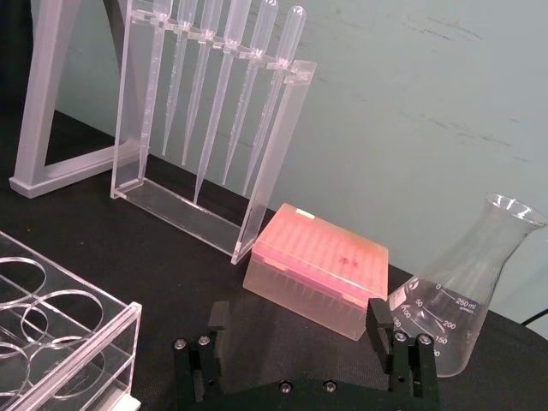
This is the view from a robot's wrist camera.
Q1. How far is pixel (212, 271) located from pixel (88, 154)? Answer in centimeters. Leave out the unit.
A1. 20.9

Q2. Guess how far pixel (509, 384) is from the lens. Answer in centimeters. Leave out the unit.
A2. 30.5

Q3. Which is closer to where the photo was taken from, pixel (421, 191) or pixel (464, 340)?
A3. pixel (464, 340)

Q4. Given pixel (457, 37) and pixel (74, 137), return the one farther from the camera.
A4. pixel (457, 37)

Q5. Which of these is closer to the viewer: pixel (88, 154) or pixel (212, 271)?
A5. pixel (212, 271)

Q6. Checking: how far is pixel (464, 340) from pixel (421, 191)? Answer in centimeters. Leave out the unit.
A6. 43.5

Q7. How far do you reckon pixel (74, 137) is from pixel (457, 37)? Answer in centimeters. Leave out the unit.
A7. 59.5

